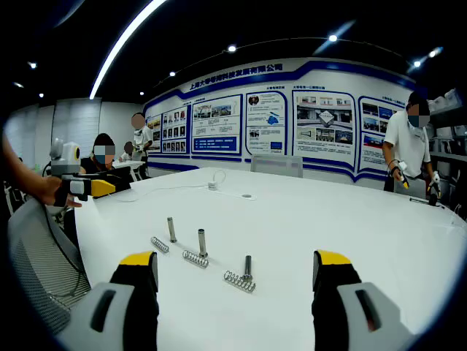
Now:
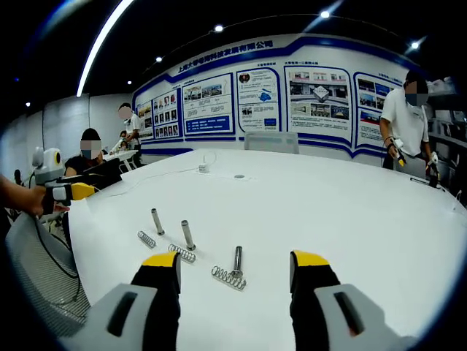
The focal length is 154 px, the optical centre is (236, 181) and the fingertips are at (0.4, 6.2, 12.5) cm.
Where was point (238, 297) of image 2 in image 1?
[248, 300]
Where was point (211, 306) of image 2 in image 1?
[223, 306]
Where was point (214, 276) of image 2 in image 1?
[226, 280]
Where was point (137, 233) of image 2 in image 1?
[150, 239]
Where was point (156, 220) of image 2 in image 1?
[171, 228]
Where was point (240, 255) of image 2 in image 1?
[250, 263]
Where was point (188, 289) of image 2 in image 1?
[201, 291]
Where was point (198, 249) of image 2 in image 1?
[209, 257]
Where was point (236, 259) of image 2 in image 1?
[246, 266]
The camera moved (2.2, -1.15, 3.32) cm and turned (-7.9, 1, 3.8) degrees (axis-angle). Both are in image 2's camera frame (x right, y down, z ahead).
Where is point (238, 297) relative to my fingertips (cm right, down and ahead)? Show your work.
In image 1: (248, 300)
Lens distortion: significant, but it mostly cancels in the depth
With the camera's turn undone = (248, 300) rotated by (7.9, -1, -3.8) degrees = (251, 268)
Disparity in y = 268 - 297 = -29 px
Pixels from centre = 268 - 181 = 87 px
Depth = (focal length * move down - pixels from centre * move ahead) / disparity = (154 * (-1.15) - 87 * 3.32) / (-29) = (-177.1 - 288.84) / (-29) = -465.94 / (-29) = 16.1 cm
Right of the camera ≈ 0.3 cm
Down from the camera ≈ 15.5 cm
Offset = (right, down, depth) - fingertips = (0.3, 15.5, 16.1) - (0.4, 6.2, 12.5) = (-0.1, 9.3, 3.6) cm
Between the fingers? no
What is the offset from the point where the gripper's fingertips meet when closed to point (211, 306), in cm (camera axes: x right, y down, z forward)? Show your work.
In image 1: (223, 306)
Lens distortion: too large to triangulate
Estimated depth ≈ 14.3 cm
Right of the camera ≈ -3.1 cm
Down from the camera ≈ 15.7 cm
Offset = (right, down, depth) - fingertips = (-3.1, 15.7, 14.3) - (0.4, 6.2, 12.5) = (-3.5, 9.5, 1.8) cm
Between the fingers? no
